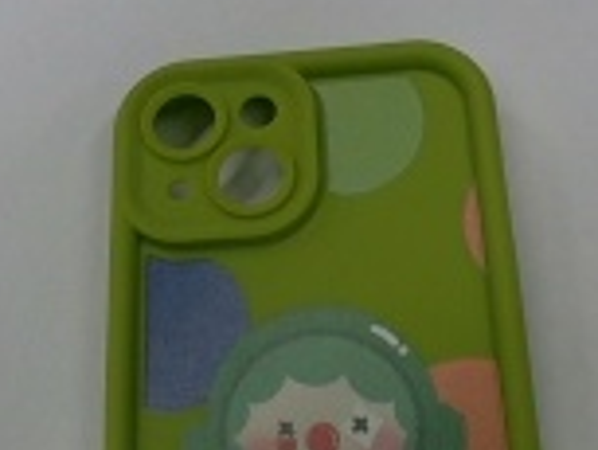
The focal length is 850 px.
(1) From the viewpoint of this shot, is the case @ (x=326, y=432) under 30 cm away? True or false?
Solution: True.
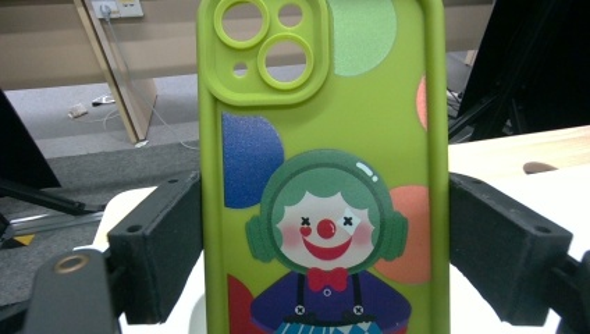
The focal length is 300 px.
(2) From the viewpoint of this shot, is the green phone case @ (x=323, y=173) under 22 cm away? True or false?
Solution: True.
